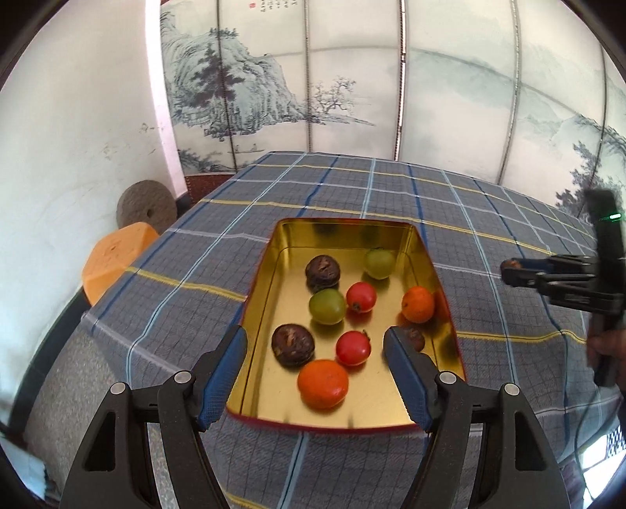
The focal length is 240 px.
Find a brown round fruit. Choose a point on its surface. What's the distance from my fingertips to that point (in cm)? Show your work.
Where the fingertips would meet: pixel (313, 327), depth: about 13.1 cm
Brown round fruit: pixel (292, 342), depth: about 19.7 cm
Forward = object depth - fingertip depth = 19.7 - 13.1 = 6.6 cm
Right of the fingertips: about -1.8 cm
Down from the fingertips: about 3.1 cm
Distance = sqrt(forward^2 + right^2 + down^2) = sqrt(6.6^2 + (-1.8)^2 + 3.1^2) = 7.5 cm
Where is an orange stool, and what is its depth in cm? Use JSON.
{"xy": [114, 253], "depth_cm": 60.9}
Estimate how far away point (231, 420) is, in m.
0.164
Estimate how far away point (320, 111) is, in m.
1.009
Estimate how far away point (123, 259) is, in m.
0.581
